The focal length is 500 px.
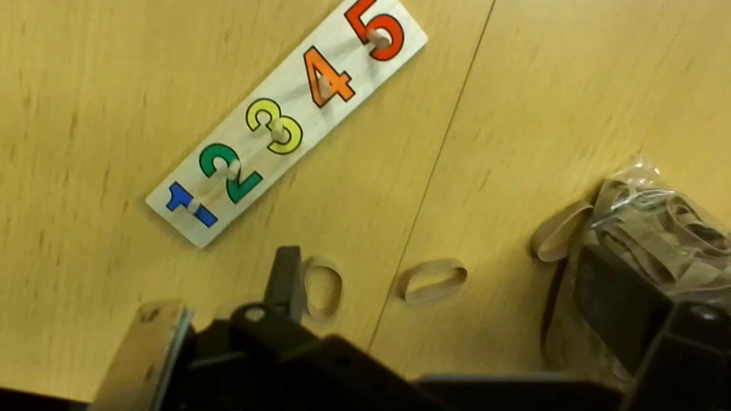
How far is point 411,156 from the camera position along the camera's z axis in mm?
357

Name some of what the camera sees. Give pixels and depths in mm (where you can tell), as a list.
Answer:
- tan loop band (338, 286)
- clear bag (675, 245)
- flat wooden board (248, 135): 333 mm
- similar band (429, 296)

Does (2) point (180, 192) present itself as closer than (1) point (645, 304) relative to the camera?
No

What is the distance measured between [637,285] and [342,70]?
0.771 ft

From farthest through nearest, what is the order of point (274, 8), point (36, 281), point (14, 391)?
point (14, 391) > point (36, 281) > point (274, 8)

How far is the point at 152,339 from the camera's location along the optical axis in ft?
0.34

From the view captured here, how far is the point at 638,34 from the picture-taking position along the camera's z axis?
0.34 metres

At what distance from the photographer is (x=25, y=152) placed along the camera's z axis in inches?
13.29

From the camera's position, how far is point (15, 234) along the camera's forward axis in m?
0.36

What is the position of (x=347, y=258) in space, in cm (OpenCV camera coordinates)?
(-1.4, 4.0, 38.2)

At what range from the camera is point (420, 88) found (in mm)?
340

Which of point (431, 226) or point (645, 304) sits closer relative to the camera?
point (645, 304)

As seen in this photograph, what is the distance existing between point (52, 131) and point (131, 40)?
85mm

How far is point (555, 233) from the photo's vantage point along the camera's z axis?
37.8cm

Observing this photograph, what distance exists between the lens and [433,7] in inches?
12.68

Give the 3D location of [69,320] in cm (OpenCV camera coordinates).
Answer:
(-23.0, 9.0, 38.6)

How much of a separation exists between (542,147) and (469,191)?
0.191 ft

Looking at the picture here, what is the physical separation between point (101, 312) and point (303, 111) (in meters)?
0.23
